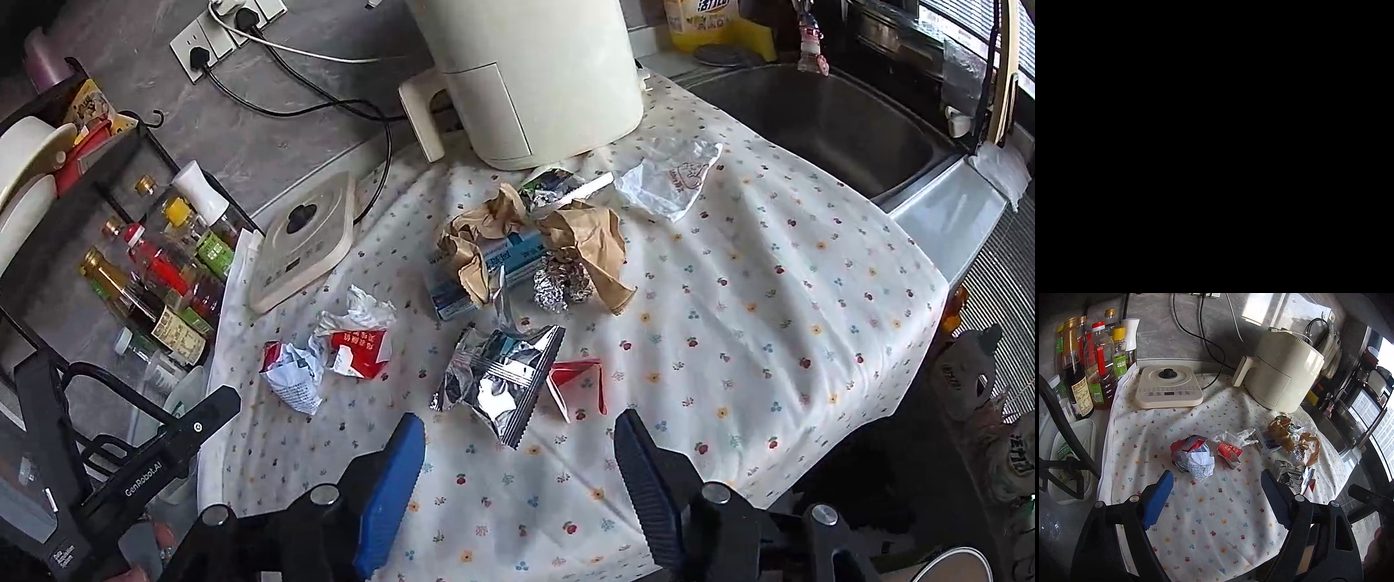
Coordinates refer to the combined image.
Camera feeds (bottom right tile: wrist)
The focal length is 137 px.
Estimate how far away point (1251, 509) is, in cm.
19.8
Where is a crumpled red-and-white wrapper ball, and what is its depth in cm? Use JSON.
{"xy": [1193, 458], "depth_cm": 18.5}
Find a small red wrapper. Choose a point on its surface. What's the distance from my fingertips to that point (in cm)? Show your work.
Where the fingertips would meet: pixel (1216, 471), depth ≈ 13.1 cm
Small red wrapper: pixel (1229, 451), depth ≈ 24.6 cm
Ahead = object depth - fingertip depth = 24.6 - 13.1 = 11.5 cm
Right of the fingertips ≈ 2.5 cm
Down from the fingertips ≈ -0.5 cm
Total distance = √(ahead² + right² + down²) = √(11.5² + 2.5² + (-0.5)²) = 11.8 cm
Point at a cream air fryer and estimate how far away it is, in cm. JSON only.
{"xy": [1282, 374], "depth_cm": 32.7}
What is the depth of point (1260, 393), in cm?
40.1
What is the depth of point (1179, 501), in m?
0.18
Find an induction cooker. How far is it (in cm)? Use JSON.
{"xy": [1170, 388], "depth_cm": 32.4}
